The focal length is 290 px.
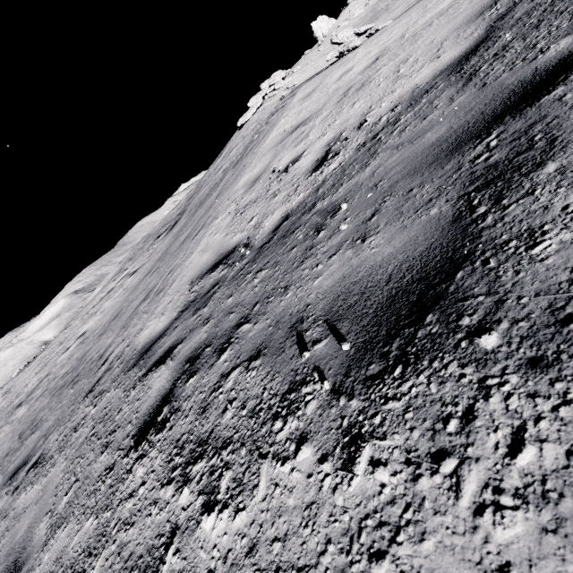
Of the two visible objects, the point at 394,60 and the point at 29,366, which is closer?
the point at 394,60

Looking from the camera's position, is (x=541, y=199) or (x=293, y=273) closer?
(x=541, y=199)

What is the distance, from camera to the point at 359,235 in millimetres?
1983

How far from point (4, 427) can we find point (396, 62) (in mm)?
20802

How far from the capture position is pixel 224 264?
455cm

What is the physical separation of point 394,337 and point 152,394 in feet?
8.10

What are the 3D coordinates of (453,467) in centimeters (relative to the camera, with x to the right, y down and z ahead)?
(41, 45, 71)

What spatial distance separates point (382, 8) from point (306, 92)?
31.4 m

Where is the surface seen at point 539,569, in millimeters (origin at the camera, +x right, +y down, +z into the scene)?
(463, 519, 525)

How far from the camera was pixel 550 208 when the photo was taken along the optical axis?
1029 millimetres

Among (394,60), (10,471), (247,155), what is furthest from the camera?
(247,155)

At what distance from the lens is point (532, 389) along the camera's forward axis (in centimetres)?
69

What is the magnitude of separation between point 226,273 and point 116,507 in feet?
9.35

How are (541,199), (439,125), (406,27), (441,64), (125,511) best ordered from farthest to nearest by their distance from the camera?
(406,27)
(441,64)
(439,125)
(125,511)
(541,199)

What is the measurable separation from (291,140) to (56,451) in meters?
7.13

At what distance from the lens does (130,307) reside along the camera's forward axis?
9.23m

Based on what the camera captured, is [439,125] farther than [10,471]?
No

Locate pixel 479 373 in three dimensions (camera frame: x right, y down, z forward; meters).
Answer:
(0.54, 0.24, 0.80)

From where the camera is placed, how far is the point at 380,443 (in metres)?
0.87

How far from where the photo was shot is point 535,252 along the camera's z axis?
0.94 m

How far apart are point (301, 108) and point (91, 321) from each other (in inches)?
642

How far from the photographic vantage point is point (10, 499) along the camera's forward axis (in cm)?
459

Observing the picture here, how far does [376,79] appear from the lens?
528cm
